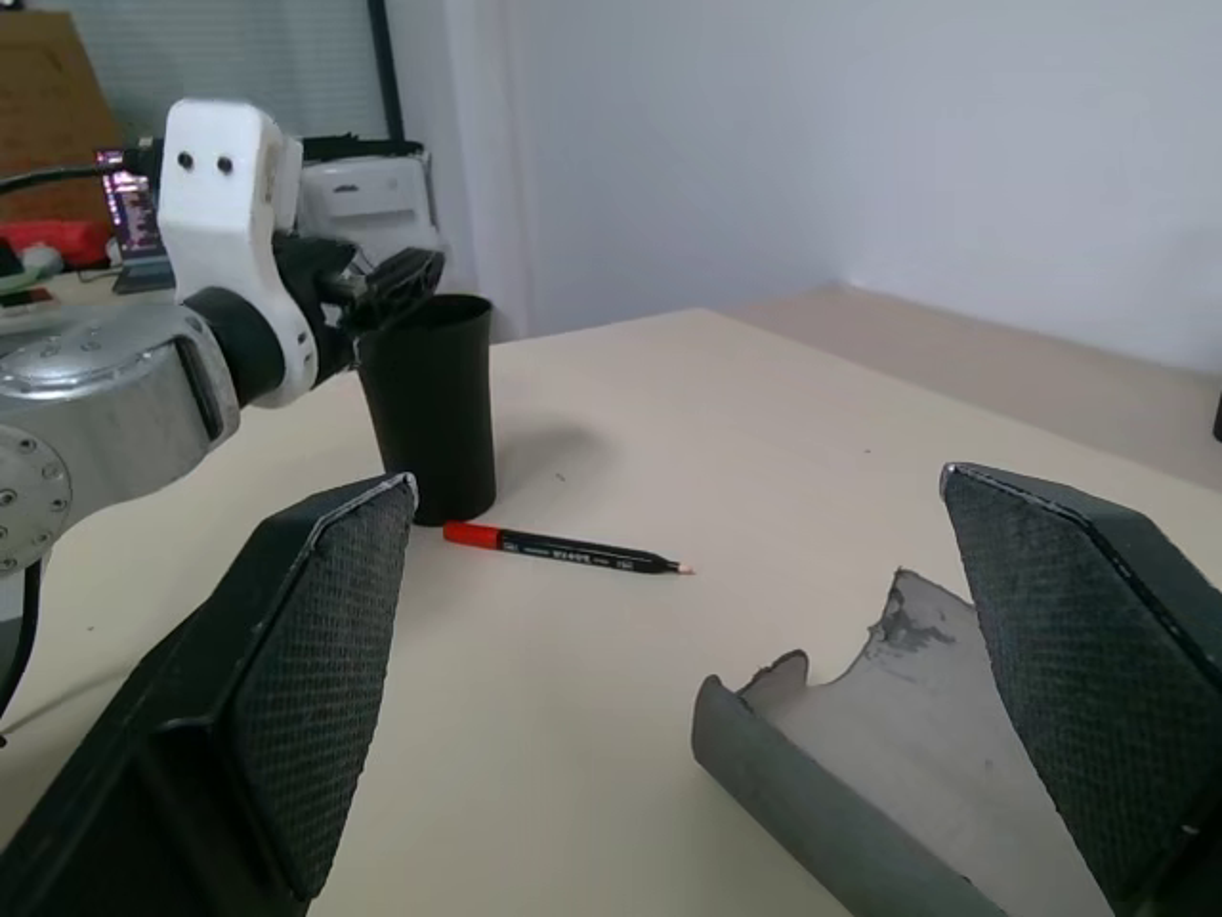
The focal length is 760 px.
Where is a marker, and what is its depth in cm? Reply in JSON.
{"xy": [478, 535], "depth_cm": 41.5}
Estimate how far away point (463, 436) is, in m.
0.41
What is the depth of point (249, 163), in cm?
28.1
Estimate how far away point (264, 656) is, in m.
0.06
